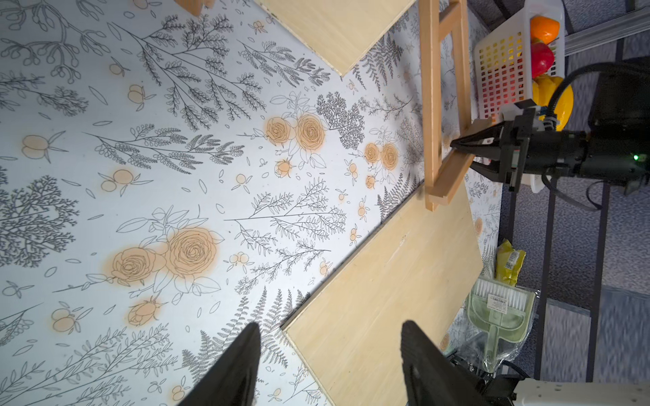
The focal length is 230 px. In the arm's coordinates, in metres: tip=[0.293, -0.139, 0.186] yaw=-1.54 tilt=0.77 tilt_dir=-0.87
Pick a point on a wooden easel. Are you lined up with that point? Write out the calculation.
Wooden easel: pixel (443, 174)
Going straight down, the gripper lands at: (227, 252)
Error right in the picture ≈ 0.314 m
Error up in the picture ≈ 0.086 m
Picture right, in the arm's axes = (cos(yaw), sin(yaw)) = (cos(-1.54), sin(-1.54)) = (0.031, -1.000)
Picture up, in the arm's axes = (-sin(yaw), cos(yaw)) = (1.000, 0.031)
Move = error right × picture right + error up × picture up = 0.314 × (0.031, -1.000) + 0.086 × (1.000, 0.031) = (0.096, -0.311) m
Goal = tip + move = (0.293, -0.139) + (0.096, -0.311) = (0.389, -0.450) m
Length of the move = √(0.096² + (-0.311)²) = 0.325 m
Lined up (within 0.02 m)? 0.325 ≥ 0.02, so no
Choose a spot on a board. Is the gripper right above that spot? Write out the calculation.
Board: pixel (407, 276)
Going straight down, the gripper lands at: (227, 252)
Error right in the picture ≈ 0.292 m
Error up in the picture ≈ -0.079 m
Picture right, in the arm's axes = (cos(yaw), sin(yaw)) = (cos(-1.54), sin(-1.54)) = (0.031, -1.000)
Picture up, in the arm's axes = (-sin(yaw), cos(yaw)) = (1.000, 0.031)
Move = error right × picture right + error up × picture up = 0.292 × (0.031, -1.000) + (-0.079) × (1.000, 0.031) = (-0.070, -0.294) m
Goal = tip + move = (0.293, -0.139) + (-0.070, -0.294) = (0.223, -0.433) m
Length of the move = √((-0.070)² + (-0.294)²) = 0.302 m
Lined up (within 0.02 m)? 0.302 ≥ 0.02, so no
